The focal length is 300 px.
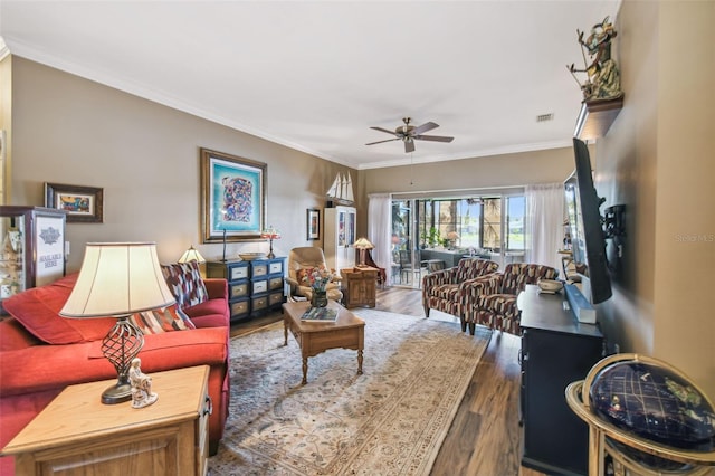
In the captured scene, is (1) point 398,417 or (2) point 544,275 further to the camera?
(2) point 544,275

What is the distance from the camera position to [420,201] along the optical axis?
23.2 feet

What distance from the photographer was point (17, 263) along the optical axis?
6.99ft

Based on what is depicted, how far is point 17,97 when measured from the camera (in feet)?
8.46

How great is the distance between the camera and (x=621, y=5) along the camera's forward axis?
192cm

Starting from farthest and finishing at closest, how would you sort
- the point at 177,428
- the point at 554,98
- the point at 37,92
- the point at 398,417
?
the point at 554,98
the point at 37,92
the point at 398,417
the point at 177,428

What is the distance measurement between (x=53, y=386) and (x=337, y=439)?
153 centimetres

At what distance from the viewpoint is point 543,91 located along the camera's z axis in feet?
11.0

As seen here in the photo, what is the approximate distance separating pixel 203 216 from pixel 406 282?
15.8 feet

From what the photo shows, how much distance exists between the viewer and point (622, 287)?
173 centimetres

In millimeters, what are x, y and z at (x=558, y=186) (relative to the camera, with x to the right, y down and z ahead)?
(3486, -903, 5176)

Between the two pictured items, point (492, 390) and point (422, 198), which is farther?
point (422, 198)

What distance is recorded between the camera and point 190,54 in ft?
8.98

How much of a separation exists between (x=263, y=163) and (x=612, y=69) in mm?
4387

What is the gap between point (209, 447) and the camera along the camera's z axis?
5.88 feet

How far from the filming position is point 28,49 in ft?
8.55

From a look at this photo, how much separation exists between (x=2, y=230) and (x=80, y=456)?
6.67ft

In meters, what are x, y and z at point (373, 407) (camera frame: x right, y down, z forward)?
(0.12, 1.31, 2.30)

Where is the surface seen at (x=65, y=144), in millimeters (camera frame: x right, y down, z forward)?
(-2809, -897, 2863)

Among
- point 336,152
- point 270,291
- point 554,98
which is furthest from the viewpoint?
point 336,152

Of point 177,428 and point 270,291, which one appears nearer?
point 177,428

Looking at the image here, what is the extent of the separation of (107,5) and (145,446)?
2.85 metres

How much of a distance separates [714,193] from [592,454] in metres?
1.09
